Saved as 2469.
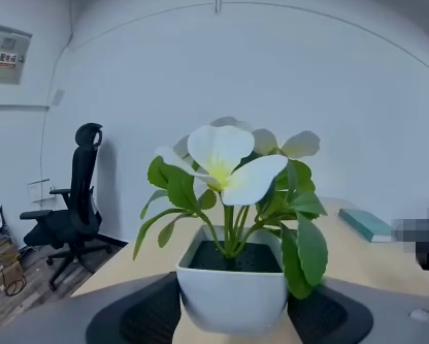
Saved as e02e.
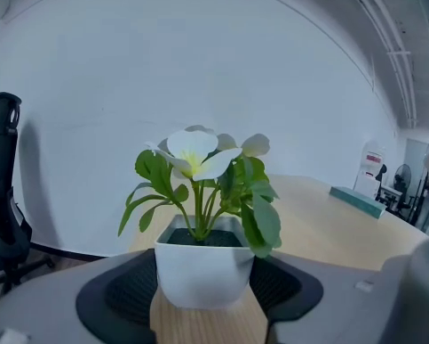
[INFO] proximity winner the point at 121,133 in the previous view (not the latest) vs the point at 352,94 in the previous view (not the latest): The point at 352,94 in the previous view (not the latest).
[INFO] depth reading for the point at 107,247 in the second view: 664 mm.
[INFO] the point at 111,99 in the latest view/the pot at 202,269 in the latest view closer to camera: The pot at 202,269 in the latest view.
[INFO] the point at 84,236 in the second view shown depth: 601 mm.
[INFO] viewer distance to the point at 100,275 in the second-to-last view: 233 mm.
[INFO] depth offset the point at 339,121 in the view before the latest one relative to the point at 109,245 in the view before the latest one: -472 mm.
